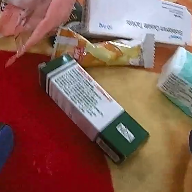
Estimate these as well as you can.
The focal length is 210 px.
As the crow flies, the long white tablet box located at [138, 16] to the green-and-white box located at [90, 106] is 10.5 centimetres.
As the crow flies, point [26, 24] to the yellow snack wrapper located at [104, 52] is 6.3 centimetres.
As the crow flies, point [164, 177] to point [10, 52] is 14.0 centimetres.
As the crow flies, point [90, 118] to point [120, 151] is 2.4 centimetres.
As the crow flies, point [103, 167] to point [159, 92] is 8.4 centimetres.
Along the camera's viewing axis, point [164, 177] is 12.6 centimetres out.
